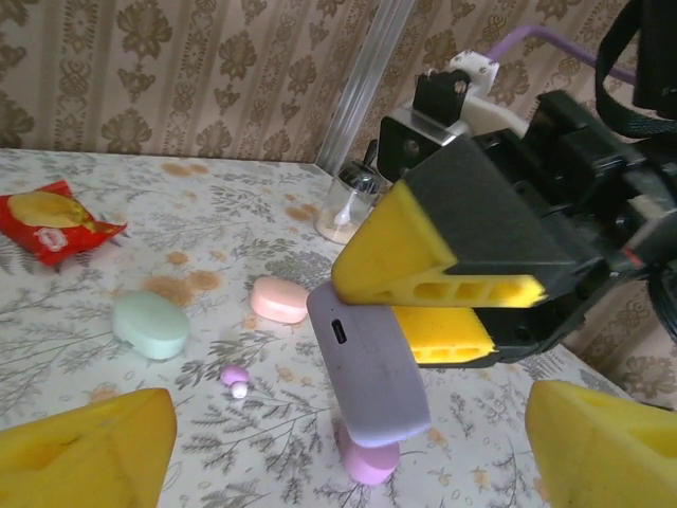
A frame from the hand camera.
width of the mint case located at (x=151, y=325)? Reply in plain English.
Answer:
Around 6.0 cm across.
Which has the larger distance to the camera, the lilac charging case located at (x=370, y=370) or the mint case located at (x=151, y=325)? Reply in plain English.
Answer:
The mint case is further.
Guess how far the pink case located at (x=280, y=300) is from the lens. Reply in plain English.
Answer:
It's about 38.8 cm away.
distance from the mint case located at (x=151, y=325) to the lilac charging case located at (x=370, y=370)? Reply in plain English.
Answer:
The distance is about 23.1 cm.
